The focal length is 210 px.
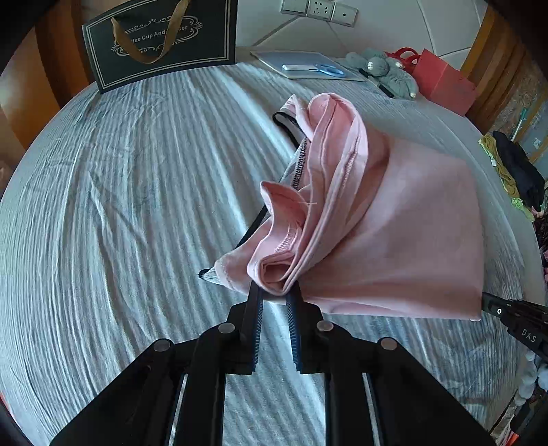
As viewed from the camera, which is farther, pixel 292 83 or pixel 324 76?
pixel 324 76

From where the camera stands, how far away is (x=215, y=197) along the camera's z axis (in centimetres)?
16.6

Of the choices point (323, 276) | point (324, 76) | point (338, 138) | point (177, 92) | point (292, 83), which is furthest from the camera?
point (324, 76)

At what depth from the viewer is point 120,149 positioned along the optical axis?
18.1cm

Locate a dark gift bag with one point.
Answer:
(161, 40)

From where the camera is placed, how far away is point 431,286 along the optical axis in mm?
130

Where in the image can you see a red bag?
[441, 82]

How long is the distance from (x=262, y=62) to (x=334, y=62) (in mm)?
181

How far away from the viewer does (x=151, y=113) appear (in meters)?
0.21

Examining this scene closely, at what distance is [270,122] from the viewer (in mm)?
211

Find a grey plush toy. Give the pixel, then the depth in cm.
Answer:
(384,69), 30.9 cm

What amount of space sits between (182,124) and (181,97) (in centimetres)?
7.4

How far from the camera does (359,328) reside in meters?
0.13

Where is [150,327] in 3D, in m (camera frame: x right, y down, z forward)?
(-0.083, 0.064, 0.117)

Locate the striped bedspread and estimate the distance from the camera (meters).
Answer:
[119, 205], 0.153 meters

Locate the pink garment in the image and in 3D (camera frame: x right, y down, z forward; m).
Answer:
(393, 232), at (0.086, -0.001, 0.131)

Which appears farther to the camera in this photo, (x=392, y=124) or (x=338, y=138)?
(x=392, y=124)

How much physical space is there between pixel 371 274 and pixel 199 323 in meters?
0.12

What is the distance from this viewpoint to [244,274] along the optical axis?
12.1cm

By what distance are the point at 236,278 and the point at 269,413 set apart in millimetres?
96

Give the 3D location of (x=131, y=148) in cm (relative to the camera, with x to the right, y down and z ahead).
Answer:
(-15.5, -9.5, 18.2)

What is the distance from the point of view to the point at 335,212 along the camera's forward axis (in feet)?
0.39
